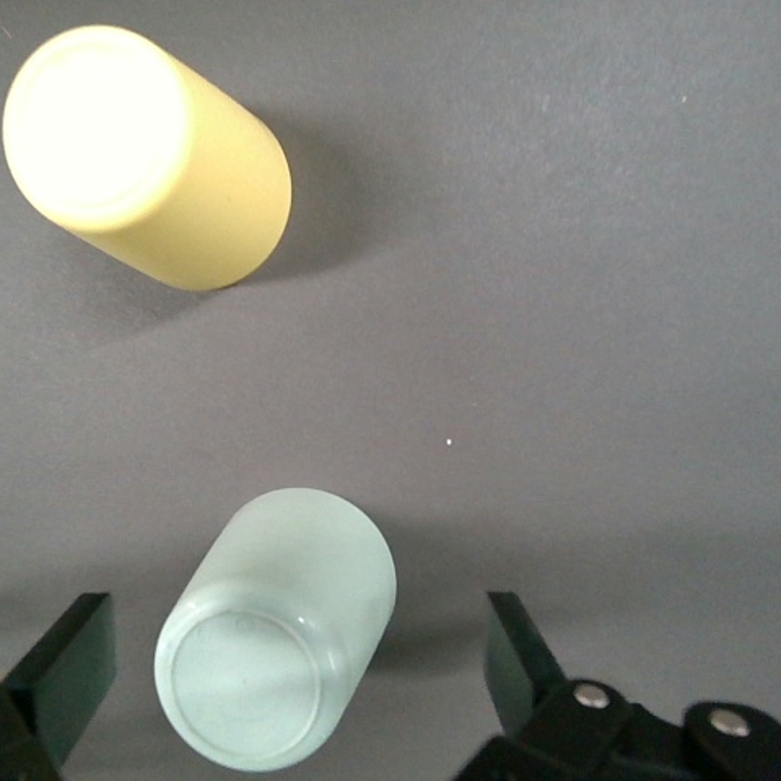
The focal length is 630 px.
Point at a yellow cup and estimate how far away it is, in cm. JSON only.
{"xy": [148, 155], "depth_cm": 16.6}
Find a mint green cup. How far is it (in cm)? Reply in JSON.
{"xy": [279, 651], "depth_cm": 16.3}
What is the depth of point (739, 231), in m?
0.225
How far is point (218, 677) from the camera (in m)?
0.166
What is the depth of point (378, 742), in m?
0.257
